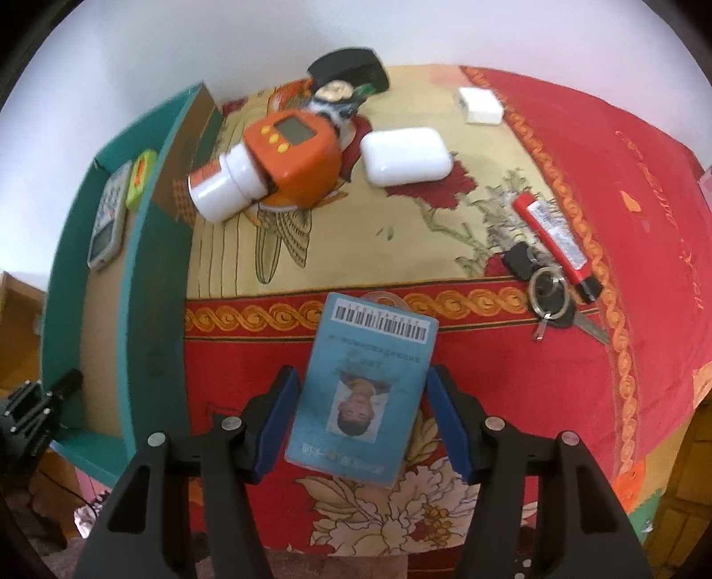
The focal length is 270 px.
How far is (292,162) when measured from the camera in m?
0.131

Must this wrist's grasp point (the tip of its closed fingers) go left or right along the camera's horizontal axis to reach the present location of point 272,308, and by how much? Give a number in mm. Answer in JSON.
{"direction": "left", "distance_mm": 52}

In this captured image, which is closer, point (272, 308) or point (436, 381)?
point (436, 381)

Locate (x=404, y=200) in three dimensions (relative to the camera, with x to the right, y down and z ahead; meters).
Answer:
(0.027, -0.061, 0.160)

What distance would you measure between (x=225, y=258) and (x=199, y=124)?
133mm

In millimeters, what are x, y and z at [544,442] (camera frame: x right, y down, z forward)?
(58, 46, 64)

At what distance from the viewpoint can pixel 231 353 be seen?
5.68 inches

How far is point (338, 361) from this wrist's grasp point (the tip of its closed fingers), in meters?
0.018

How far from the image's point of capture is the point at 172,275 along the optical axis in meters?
0.144

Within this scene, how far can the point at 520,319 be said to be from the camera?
0.435ft

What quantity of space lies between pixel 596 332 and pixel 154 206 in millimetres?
285

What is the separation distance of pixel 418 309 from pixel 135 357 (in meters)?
0.153

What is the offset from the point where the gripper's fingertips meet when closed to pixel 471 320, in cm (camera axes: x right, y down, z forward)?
(5.6, -2.5, 0.7)

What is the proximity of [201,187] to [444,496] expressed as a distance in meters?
0.221

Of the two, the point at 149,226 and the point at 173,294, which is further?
the point at 173,294

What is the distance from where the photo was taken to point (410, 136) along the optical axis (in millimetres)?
150

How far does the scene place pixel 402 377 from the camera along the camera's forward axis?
11.3 centimetres

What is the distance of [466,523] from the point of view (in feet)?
0.339

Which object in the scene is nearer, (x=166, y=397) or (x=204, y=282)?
(x=166, y=397)

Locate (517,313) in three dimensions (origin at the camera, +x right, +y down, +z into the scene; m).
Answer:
(0.086, 0.008, 0.133)

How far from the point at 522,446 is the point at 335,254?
13.1cm

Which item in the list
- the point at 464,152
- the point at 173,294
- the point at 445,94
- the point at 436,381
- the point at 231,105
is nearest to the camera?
the point at 436,381

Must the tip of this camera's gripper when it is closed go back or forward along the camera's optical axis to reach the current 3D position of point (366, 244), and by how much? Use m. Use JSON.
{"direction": "forward", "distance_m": 0.025}

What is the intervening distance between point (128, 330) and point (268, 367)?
0.081 meters

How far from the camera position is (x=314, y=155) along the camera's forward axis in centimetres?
13.2

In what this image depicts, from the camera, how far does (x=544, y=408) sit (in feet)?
0.384

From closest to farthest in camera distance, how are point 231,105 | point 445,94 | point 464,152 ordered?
point 464,152 → point 445,94 → point 231,105
